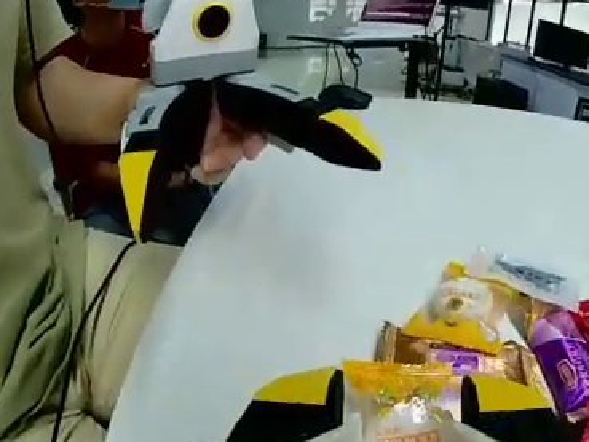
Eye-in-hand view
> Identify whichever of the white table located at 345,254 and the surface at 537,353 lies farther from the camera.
white table located at 345,254
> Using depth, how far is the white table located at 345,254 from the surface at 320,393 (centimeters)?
15.6
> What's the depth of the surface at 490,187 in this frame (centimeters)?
30.1
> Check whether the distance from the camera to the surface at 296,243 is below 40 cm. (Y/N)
Y.
